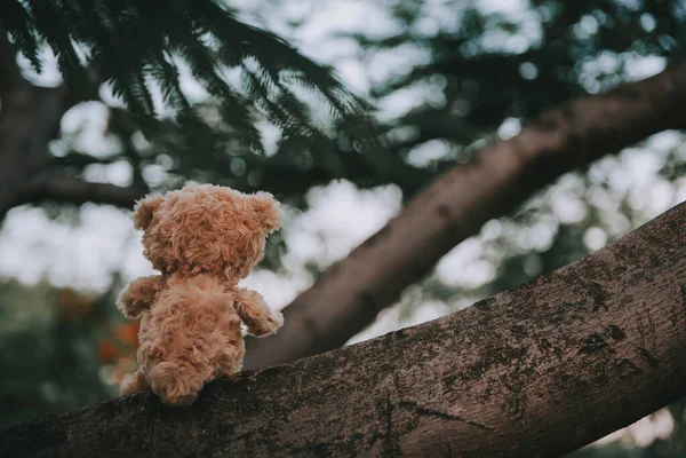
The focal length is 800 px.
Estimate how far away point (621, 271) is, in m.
0.798
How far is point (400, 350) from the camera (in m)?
0.793
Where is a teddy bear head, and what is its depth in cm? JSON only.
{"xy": [206, 229], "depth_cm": 80.1}
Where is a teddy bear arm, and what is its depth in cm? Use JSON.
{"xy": [256, 314], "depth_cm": 79.1}
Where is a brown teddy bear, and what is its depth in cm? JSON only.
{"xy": [198, 287], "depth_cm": 78.8}
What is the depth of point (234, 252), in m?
0.809
